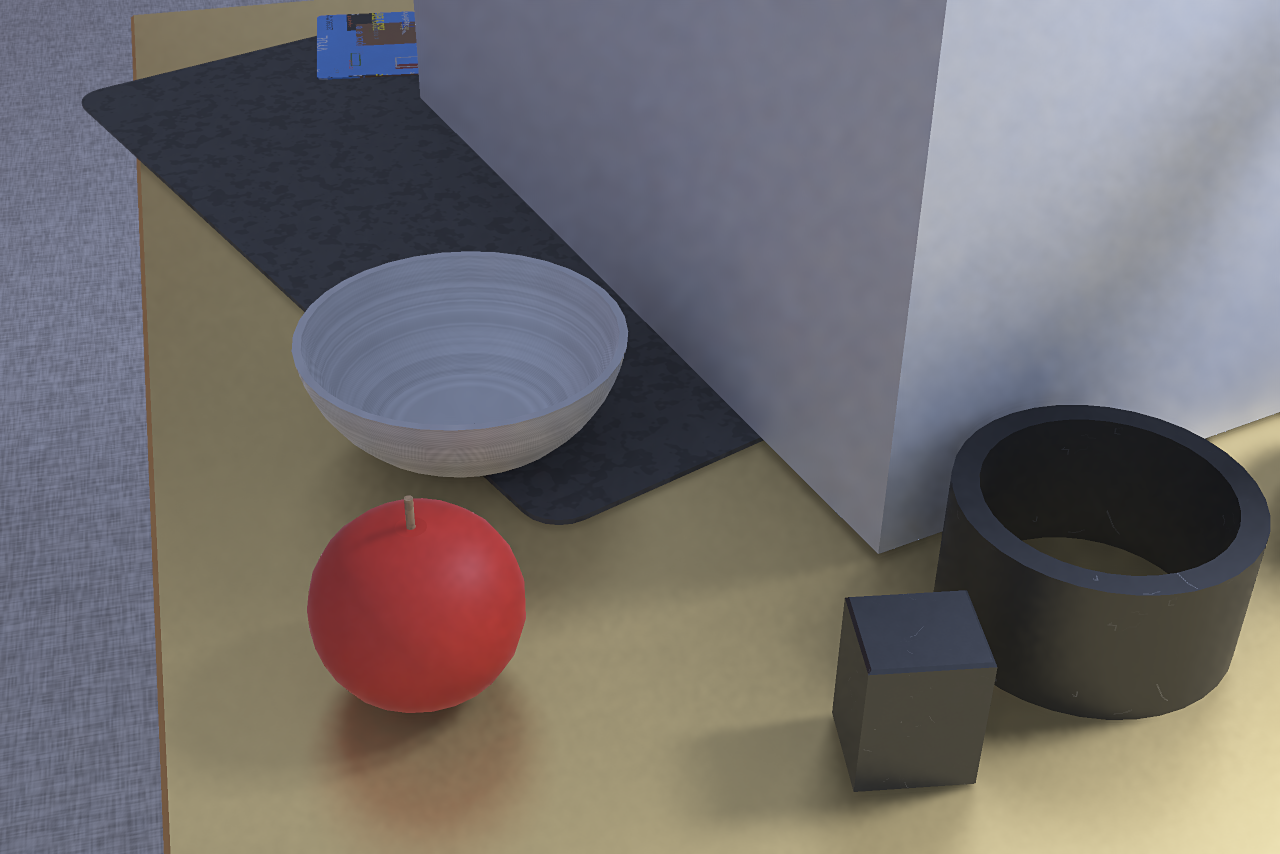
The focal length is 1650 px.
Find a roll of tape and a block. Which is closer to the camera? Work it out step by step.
Roll of tape: pixel (1125, 505), depth ≈ 53.5 cm
Block: pixel (912, 690), depth ≈ 43.5 cm
Depths: 43.5 < 53.5
Closer to the camera: block
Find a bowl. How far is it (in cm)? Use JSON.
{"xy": [461, 359], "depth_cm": 61.5}
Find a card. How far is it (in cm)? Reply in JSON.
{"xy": [366, 45], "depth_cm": 87.6}
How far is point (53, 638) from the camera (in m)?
1.646
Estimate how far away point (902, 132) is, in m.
0.463
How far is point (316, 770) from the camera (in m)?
0.461
